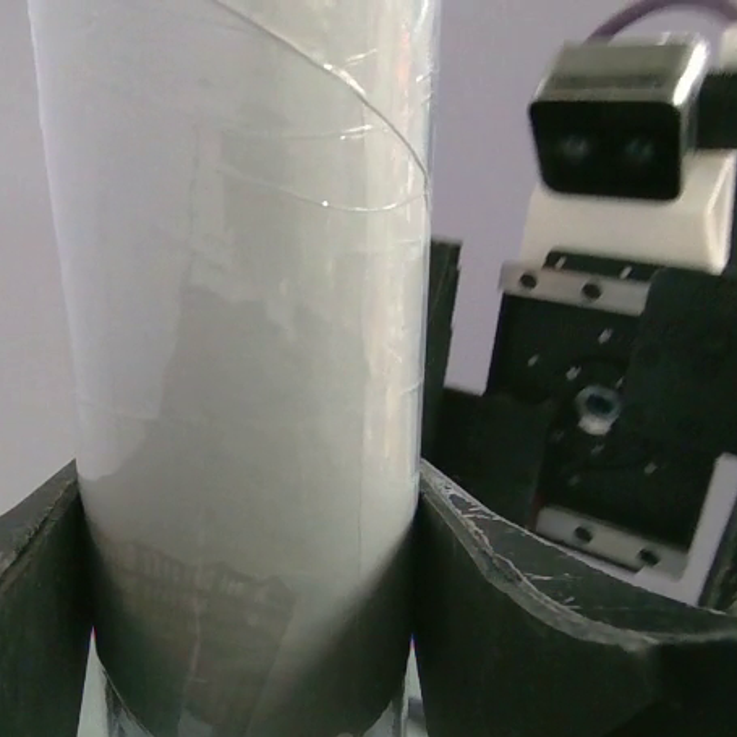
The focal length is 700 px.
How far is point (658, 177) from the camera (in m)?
0.197
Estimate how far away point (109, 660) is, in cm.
12.0
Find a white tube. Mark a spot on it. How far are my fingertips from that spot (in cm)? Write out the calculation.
Where the fingertips would meet: pixel (259, 473), depth ≈ 14.9 cm
White tube: pixel (234, 109), depth ≈ 8.3 cm
Forward = object depth - fingertip depth = 8.3 - 14.9 = -6.6 cm
Right of the fingertips ≈ -0.2 cm
Down from the fingertips ≈ -5.1 cm
Distance = √(forward² + right² + down²) = √((-6.6)² + (-0.2)² + (-5.1)²) = 8.3 cm
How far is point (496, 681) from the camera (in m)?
0.089
